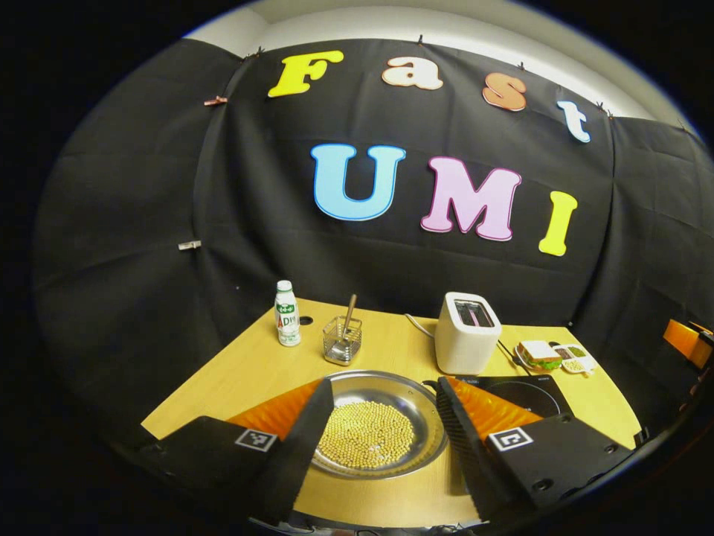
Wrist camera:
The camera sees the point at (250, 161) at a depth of 32.0 inches.
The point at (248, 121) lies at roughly 29.8 inches from the camera.
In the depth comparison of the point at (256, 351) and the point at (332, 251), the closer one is the point at (256, 351).
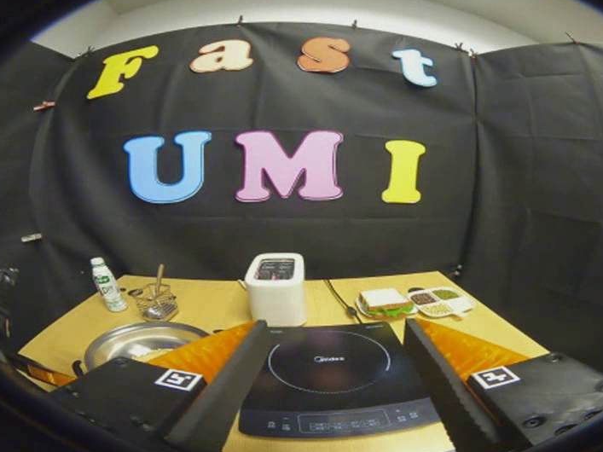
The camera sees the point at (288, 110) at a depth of 33.4 inches.
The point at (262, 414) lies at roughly 10.0 inches from the camera.
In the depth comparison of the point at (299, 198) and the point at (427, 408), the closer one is the point at (427, 408).
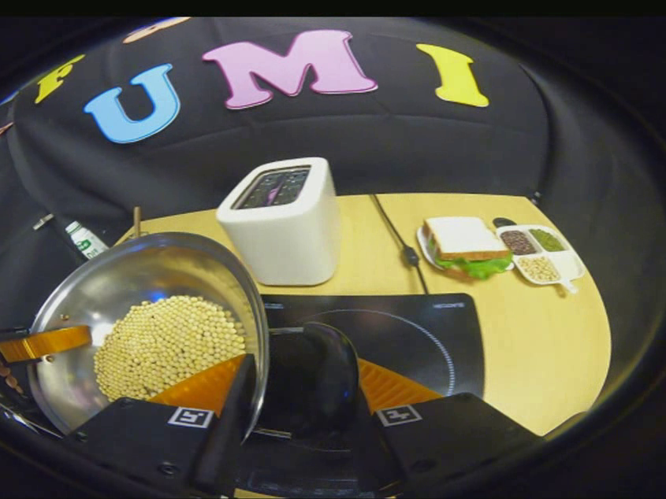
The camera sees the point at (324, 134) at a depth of 22.1 inches.
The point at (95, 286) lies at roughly 6.2 inches from the camera.
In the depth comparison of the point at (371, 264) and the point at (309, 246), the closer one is the point at (309, 246).
